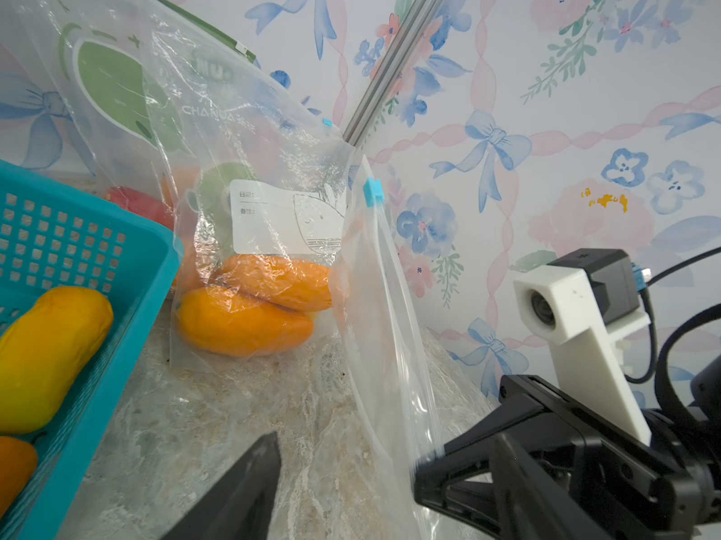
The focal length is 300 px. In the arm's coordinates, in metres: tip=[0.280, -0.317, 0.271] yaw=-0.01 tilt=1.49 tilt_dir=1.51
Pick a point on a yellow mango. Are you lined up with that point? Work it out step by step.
Yellow mango: pixel (36, 360)
Spot straight below the gripper: below the image
Offset right in the image ≈ -0.173 m
Offset up in the image ≈ 0.103 m
Image right, in the arm's axes = (cos(yaw), sin(yaw)) = (cos(-0.01), sin(-0.01)) = (1.000, -0.010)
Image up, in the arm's axes = (-sin(yaw), cos(yaw)) = (0.010, 1.000)
Move = offset right × image right + offset up × image up = -0.173 × (1.000, -0.010) + 0.103 × (0.010, 1.000) = (-0.172, 0.105) m
Target = tip + move = (0.280, -0.317) + (-0.172, 0.105) = (0.108, -0.212) m
Distance to move = √((-0.172)² + 0.105²) = 0.202 m
Lined up (within 0.02 m)? 0.202 ≥ 0.02, so no
